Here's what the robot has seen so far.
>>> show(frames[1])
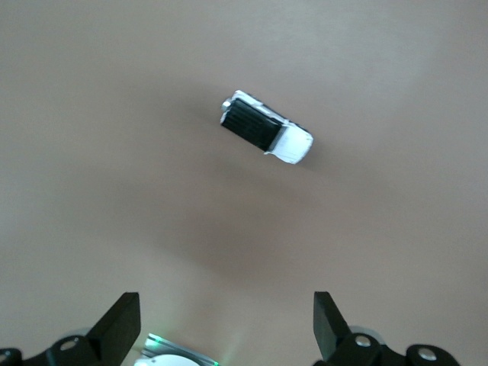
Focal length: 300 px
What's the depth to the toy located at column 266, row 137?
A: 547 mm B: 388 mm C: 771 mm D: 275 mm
B
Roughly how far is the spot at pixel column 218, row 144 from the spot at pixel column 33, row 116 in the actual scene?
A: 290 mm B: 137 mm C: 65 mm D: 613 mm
A
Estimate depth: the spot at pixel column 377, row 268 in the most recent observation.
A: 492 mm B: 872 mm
A
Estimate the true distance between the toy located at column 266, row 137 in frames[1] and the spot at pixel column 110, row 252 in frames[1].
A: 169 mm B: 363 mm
B
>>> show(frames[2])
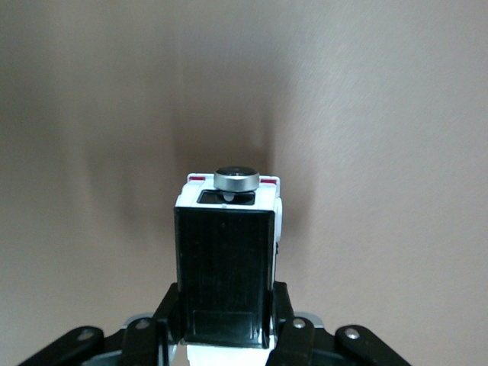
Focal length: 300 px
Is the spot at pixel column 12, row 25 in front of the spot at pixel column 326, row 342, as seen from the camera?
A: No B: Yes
A
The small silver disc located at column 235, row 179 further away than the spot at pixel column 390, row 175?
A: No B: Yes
A
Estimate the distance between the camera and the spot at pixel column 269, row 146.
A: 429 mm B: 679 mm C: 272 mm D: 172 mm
D
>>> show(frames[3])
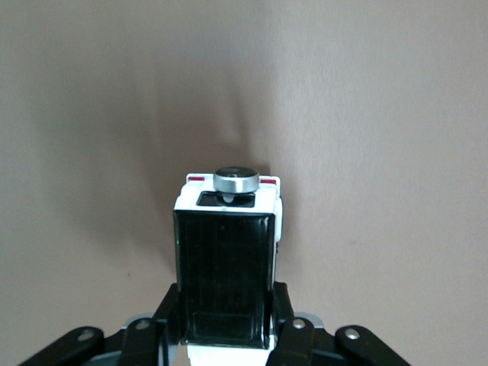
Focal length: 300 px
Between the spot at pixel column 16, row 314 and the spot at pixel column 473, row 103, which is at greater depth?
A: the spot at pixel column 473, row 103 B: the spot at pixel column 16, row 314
B
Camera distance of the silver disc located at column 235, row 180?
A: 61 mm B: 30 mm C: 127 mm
C
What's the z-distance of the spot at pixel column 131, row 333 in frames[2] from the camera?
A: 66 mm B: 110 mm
B
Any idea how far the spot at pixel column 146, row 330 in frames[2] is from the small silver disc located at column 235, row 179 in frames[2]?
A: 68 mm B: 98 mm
A
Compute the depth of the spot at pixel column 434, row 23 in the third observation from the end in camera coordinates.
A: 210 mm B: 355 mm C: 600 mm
B
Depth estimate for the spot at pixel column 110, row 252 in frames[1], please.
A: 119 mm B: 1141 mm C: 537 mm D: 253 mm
C
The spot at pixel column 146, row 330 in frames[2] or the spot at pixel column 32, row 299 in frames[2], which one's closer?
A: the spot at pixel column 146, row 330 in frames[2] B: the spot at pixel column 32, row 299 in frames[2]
A
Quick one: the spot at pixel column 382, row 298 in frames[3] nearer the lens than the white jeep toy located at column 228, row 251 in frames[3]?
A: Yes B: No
B
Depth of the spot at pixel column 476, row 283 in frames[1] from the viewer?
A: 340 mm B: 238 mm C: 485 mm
C
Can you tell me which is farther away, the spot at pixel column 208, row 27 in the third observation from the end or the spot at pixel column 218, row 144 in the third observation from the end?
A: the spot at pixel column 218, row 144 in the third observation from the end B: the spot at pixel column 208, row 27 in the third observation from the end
A
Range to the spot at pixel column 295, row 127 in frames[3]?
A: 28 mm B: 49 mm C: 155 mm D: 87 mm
C
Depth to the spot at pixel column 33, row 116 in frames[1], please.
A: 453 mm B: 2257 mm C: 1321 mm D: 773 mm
A
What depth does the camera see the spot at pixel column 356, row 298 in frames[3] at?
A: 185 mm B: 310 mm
A
